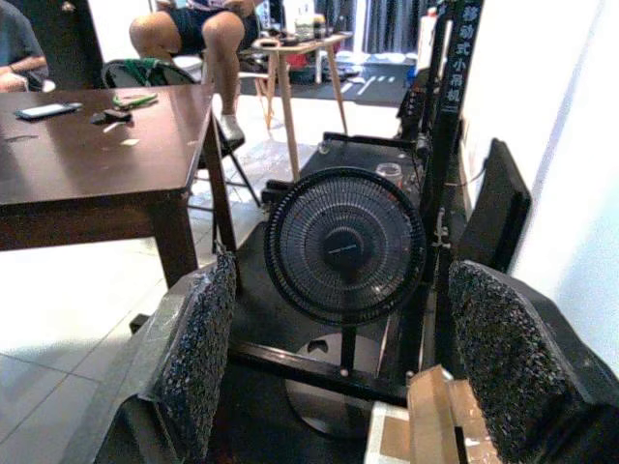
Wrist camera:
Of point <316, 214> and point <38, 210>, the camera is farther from point <316, 214>.
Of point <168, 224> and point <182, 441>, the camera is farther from point <168, 224>.
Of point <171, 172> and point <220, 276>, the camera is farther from point <171, 172>.
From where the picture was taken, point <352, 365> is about 101.6 centimetres away.
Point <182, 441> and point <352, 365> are 100.3 centimetres apart.
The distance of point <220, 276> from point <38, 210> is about 49.7 centimetres.
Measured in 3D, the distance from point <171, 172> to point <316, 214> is 35.1 centimetres.
